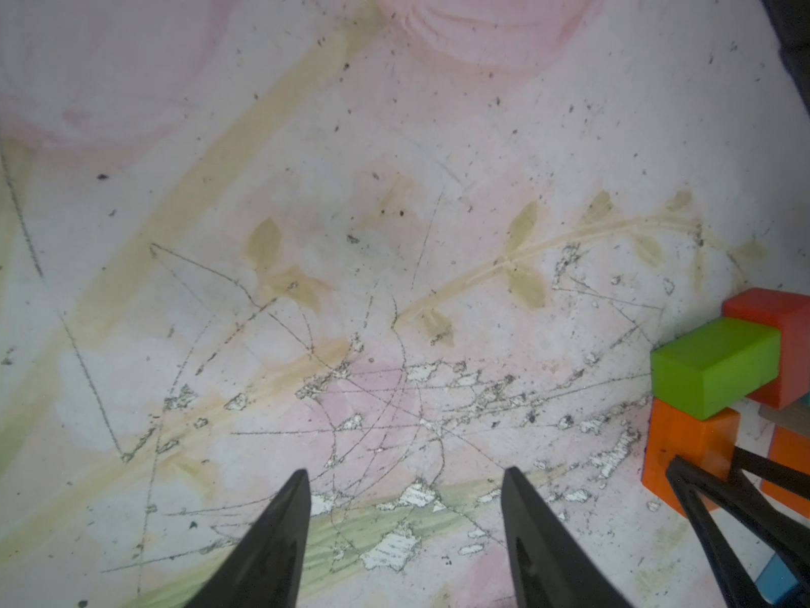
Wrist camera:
Should the jaws be shifted right to match up with the half-built heart near x=785, y=348? Return a boolean.
True
How far ahead of the fingertips is the half-built heart near x=785, y=348, measured along the gripper's pointing direction in cm?
Approx. 9.7 cm
